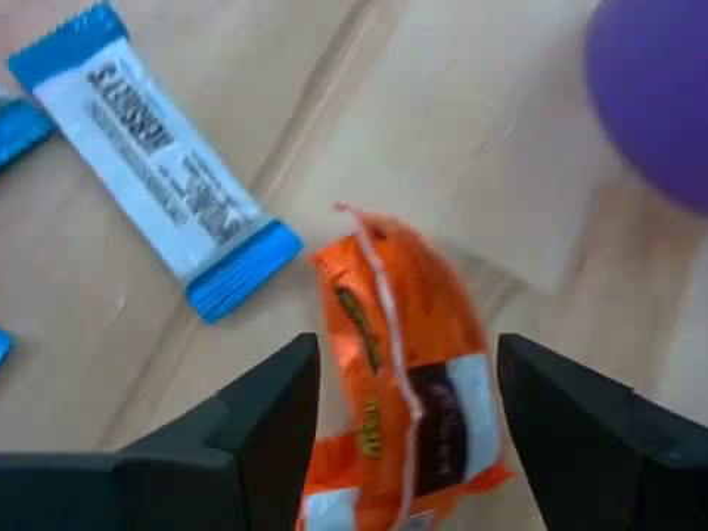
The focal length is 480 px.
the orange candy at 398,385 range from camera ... 0.109 metres
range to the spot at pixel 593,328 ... 0.150 metres
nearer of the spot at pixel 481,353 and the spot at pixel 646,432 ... the spot at pixel 646,432
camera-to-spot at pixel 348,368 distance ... 0.117 metres
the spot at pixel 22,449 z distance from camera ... 0.120 metres
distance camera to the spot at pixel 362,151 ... 0.153 metres
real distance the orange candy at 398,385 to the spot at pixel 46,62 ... 0.132 metres
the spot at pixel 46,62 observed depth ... 0.137 metres
